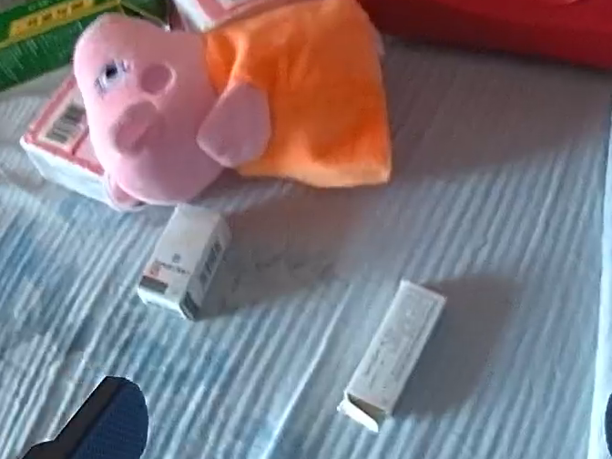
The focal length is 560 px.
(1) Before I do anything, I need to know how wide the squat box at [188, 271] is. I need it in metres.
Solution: 0.038 metres
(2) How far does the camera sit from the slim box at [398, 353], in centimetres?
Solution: 28.5 centimetres
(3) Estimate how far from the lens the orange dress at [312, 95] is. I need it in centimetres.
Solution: 29.5 centimetres
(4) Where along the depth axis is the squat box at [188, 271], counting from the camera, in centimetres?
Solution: 29.4 centimetres
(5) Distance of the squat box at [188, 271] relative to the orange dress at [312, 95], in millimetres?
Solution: 117 millimetres
